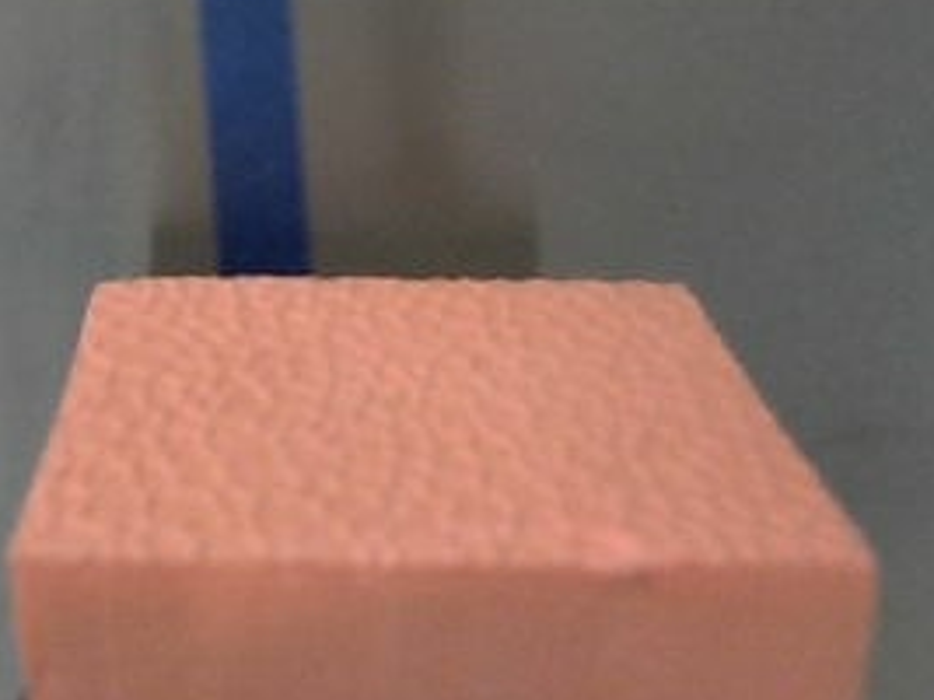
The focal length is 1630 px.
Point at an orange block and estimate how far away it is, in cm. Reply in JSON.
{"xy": [449, 600], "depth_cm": 11.6}
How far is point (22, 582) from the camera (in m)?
0.117
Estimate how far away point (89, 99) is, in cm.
17.7
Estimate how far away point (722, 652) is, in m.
0.116
